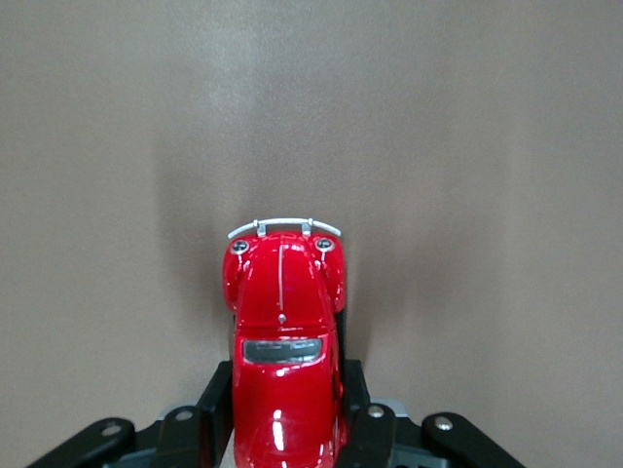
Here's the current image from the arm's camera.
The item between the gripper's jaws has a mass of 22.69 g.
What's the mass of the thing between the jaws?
Its mass is 22.69 g.
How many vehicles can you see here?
Just one.
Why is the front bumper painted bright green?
The front bumper isn't green; it's silver.
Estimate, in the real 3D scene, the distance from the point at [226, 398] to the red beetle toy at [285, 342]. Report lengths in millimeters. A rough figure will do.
35 mm
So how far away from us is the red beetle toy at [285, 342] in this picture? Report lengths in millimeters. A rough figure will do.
124 mm
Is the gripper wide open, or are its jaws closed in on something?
The gripper's jaws are closed in around an object.
